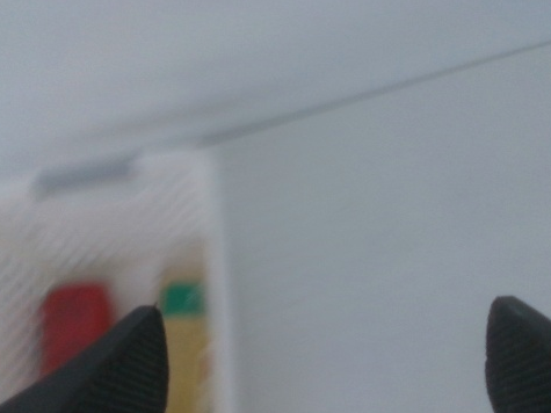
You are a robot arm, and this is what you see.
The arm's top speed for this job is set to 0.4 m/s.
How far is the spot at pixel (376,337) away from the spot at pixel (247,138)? Measured in 3D, the distance from the spot at pixel (376,337) to the spot at pixel (247,138) is 23.9 cm.
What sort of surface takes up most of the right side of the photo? A plain pale grey surface
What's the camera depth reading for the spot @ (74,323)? The camera sees the spot @ (74,323) at a depth of 44.3 cm.
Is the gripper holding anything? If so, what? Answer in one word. Nothing
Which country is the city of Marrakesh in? Morocco
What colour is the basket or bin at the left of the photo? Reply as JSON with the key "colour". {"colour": "white"}
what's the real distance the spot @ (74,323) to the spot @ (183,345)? distance from the spot @ (74,323) to the spot @ (183,345) is roughly 9.0 cm
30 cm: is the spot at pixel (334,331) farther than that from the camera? yes
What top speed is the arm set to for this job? The arm's top speed is set to 0.4 m/s.
